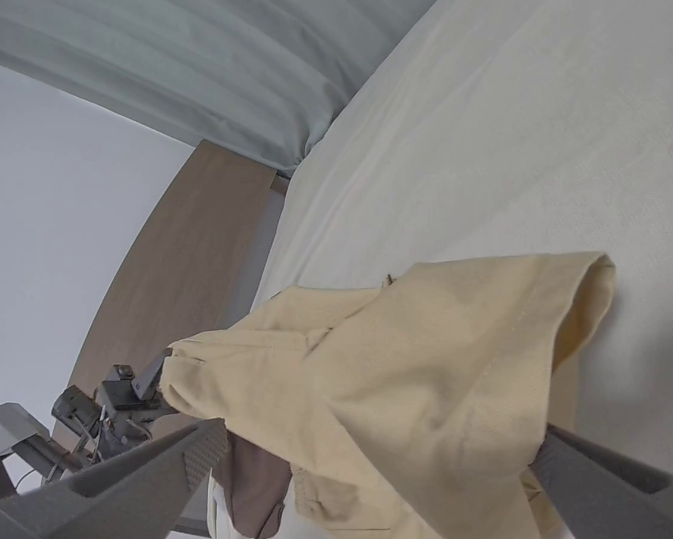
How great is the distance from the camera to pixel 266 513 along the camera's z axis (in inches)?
15.35

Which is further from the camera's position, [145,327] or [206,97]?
[206,97]

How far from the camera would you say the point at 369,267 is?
1.424 ft

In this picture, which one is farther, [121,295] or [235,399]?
[121,295]

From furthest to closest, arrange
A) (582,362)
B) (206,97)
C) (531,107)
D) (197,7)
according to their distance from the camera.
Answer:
(206,97) → (197,7) → (531,107) → (582,362)

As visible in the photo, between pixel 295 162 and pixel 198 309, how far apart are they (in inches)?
31.60

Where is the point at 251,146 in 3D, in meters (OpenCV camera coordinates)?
(-0.404, -0.570, 1.377)

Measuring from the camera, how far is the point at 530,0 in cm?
30.7

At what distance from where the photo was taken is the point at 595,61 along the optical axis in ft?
0.622

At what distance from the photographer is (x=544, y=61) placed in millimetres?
252

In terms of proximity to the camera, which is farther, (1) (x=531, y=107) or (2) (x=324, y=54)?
(2) (x=324, y=54)

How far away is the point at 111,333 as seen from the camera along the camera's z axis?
85.9 centimetres

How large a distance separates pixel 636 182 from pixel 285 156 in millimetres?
1423

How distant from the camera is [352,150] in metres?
0.754

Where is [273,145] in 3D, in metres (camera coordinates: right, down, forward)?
(-0.297, -0.570, 1.369)

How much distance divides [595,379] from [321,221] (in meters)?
0.646

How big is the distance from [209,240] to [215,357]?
0.962 meters

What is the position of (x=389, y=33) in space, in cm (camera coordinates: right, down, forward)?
(16.9, -83.0, 91.2)

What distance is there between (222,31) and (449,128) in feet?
3.537

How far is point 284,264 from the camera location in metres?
0.879

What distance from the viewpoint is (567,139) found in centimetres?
20.3

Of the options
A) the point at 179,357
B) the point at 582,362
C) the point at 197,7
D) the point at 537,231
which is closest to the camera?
the point at 582,362

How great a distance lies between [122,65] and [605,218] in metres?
1.646
